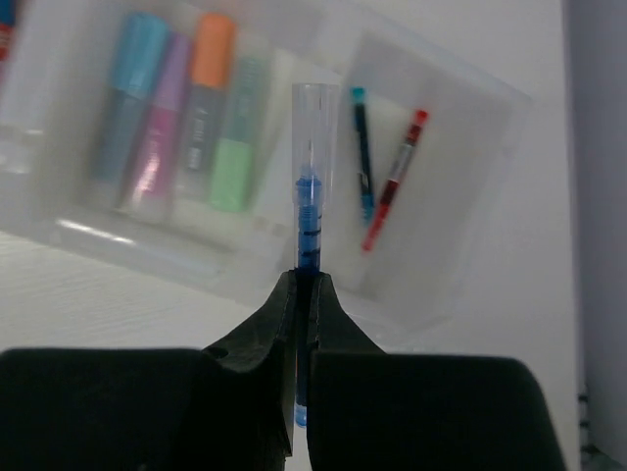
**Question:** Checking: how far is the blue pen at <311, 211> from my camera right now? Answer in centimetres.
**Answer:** Approximately 13.6 centimetres.

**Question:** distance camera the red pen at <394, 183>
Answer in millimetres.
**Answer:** The depth is 291 millimetres.

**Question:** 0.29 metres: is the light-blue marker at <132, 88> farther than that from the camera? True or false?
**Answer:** False.

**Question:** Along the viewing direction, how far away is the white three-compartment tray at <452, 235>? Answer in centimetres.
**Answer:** Close to 31.3 centimetres.

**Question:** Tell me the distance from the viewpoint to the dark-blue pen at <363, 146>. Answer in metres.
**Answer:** It's roughly 0.281 metres from the lens.

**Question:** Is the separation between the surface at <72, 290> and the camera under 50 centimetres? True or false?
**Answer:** True.

